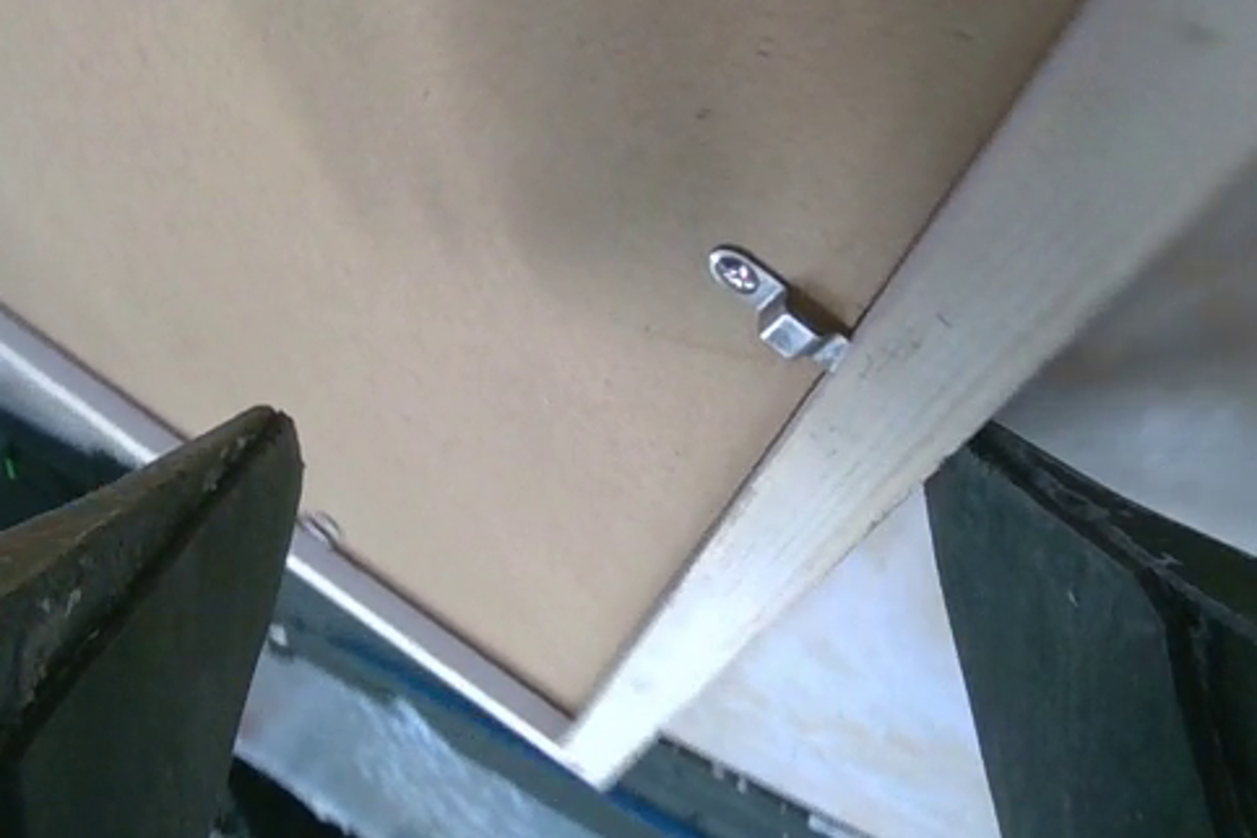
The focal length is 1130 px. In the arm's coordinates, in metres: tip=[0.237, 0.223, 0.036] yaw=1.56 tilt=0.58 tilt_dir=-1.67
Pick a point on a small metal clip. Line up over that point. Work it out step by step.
Small metal clip: pixel (802, 331)
Where the gripper would land: (684, 329)
Error right in the picture: about 0.018 m
Error up in the picture: about 0.013 m
Picture right, in the arm's axes = (cos(yaw), sin(yaw)) = (cos(1.56), sin(1.56)) = (0.011, 1.000)
Picture up, in the arm's axes = (-sin(yaw), cos(yaw)) = (-1.000, 0.011)
Move = error right * picture right + error up * picture up = 0.018 * (0.011, 1.000) + 0.013 * (-1.000, 0.011) = (-0.013, 0.018) m
Target = tip + move = (0.237, 0.223) + (-0.013, 0.018) = (0.224, 0.241) m
Length of the move = sqrt((-0.013)^2 + 0.018^2) = 0.022 m
Lined up before moving (within 0.02 m)? 0.022 >= 0.02, so no
